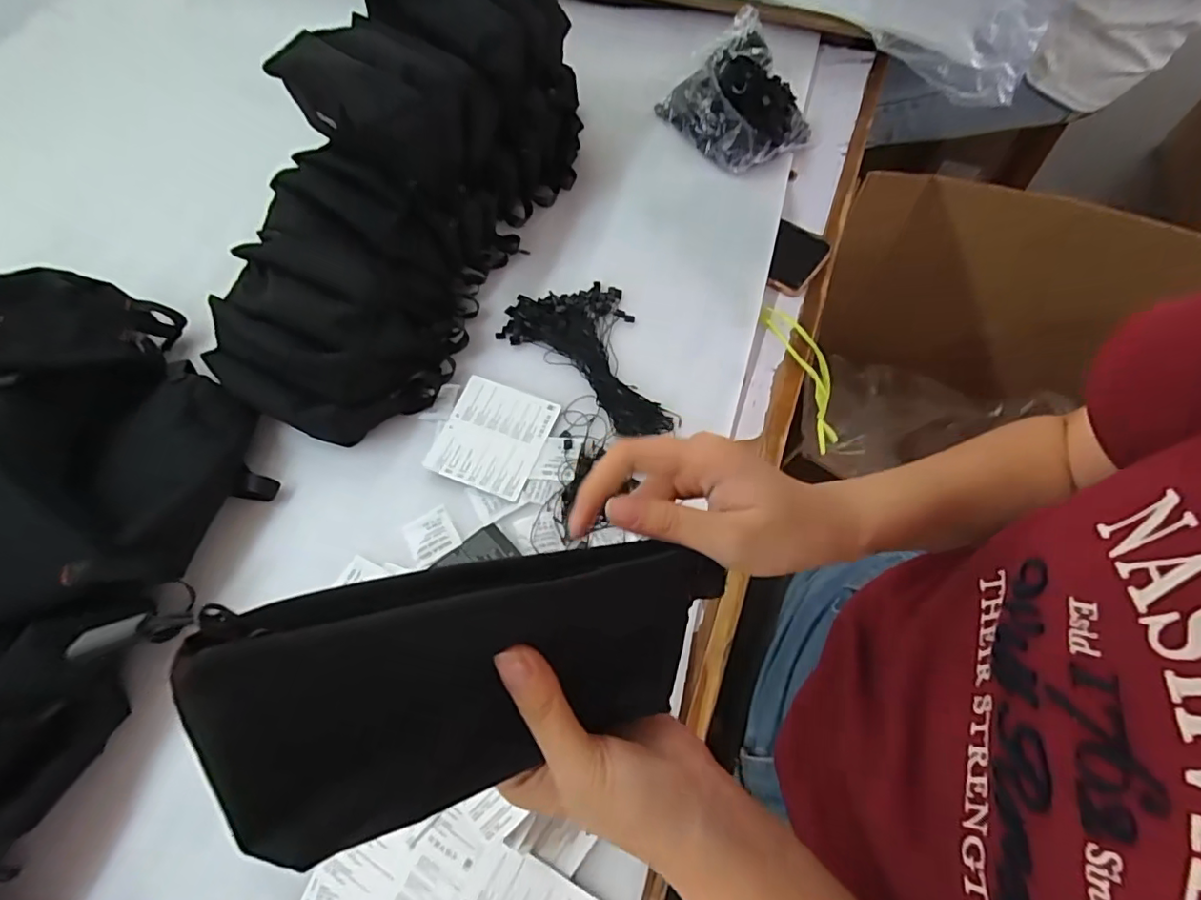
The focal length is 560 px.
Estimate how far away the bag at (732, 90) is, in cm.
61.8
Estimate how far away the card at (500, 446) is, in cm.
49.2
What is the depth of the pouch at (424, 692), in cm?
21.3
